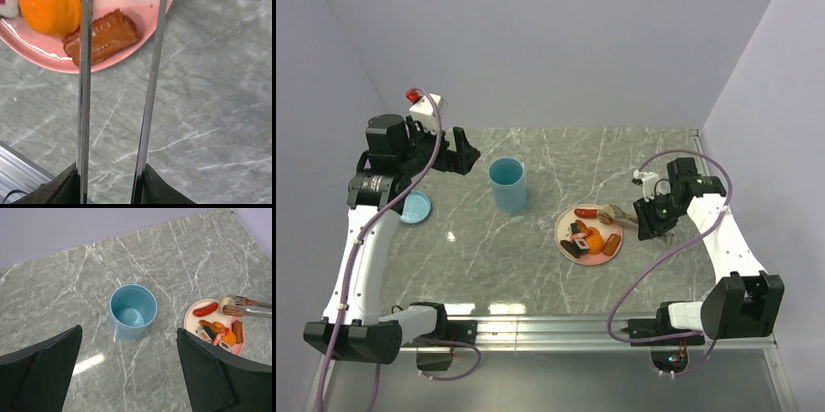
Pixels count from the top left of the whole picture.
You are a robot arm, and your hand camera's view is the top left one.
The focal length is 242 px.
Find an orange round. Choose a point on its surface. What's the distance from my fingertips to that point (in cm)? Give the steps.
Where the fingertips would meet: pixel (110, 167), depth ≈ 14.9 cm
Orange round: pixel (50, 10), depth ≈ 20.2 cm
Ahead = object depth − fingertip depth = 20.2 − 14.9 = 5.3 cm
Right of the fingertips ≈ -5.3 cm
Down from the fingertips ≈ -12.6 cm
Straight-line distance = √(ahead² + right² + down²) = √(5.3² + (-5.3)² + (-12.6)²) = 14.7 cm
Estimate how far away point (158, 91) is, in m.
0.26
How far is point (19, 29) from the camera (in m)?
0.25
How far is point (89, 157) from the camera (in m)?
0.32
